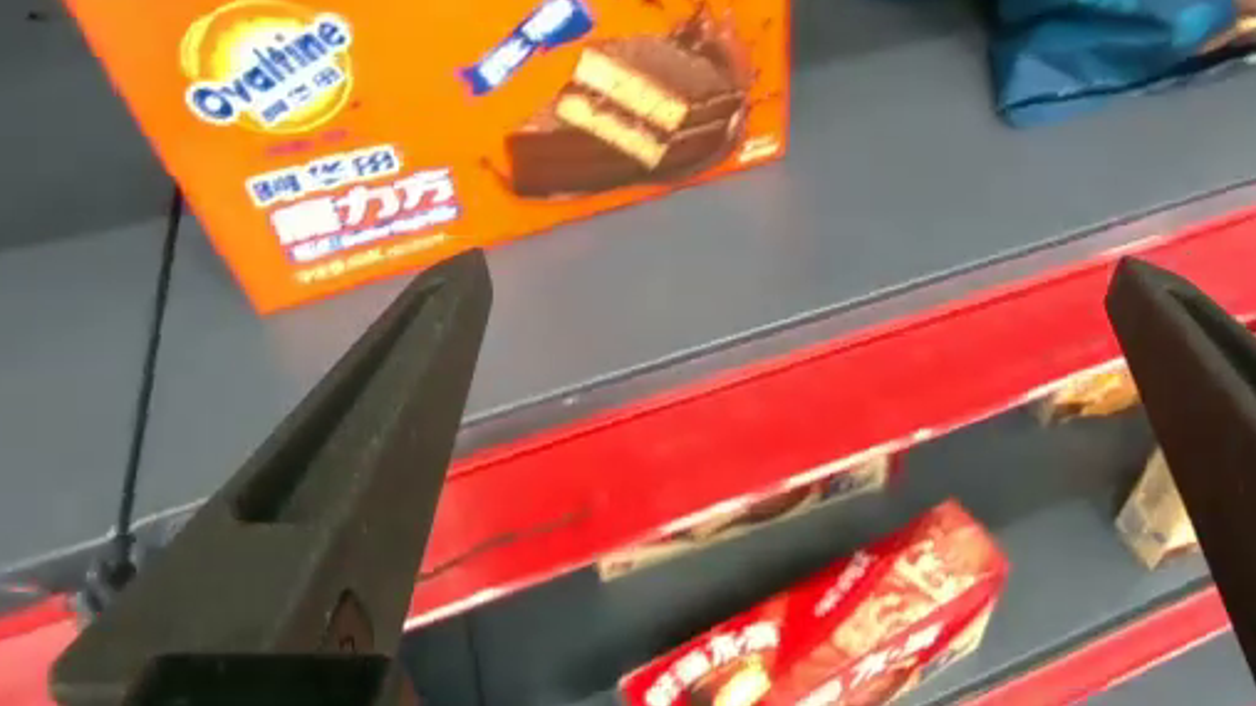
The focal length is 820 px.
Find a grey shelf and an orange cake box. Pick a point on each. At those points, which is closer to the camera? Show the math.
Grey shelf: pixel (900, 206), depth ≈ 27.1 cm
Orange cake box: pixel (454, 60), depth ≈ 21.9 cm
Comparison: 21.9 < 27.1
Answer: orange cake box
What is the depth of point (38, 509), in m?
0.196
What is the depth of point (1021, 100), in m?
0.305
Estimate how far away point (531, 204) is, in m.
0.257
